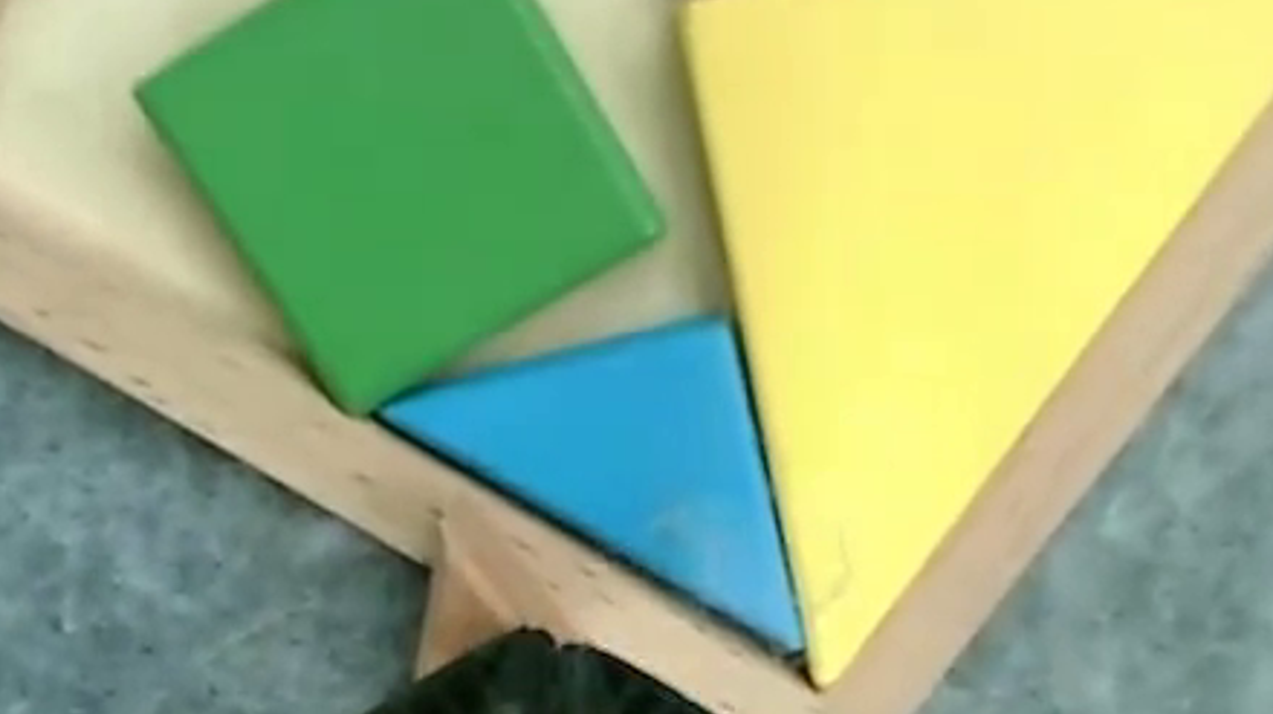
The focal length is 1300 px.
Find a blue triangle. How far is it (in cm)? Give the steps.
Pixel: (623, 437)
Edge pixels: (587, 537), (713, 319)
Apparent span = √((713 - 587)² + (537 - 319)²) = 252 px
Actual span ≈ 2.5 cm
Depth = focal length × actual span / apparent span = 1300 × 2.5 / 252 = 12.9 cm
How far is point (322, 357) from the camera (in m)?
0.121
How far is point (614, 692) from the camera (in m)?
0.113
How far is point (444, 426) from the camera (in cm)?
12.3
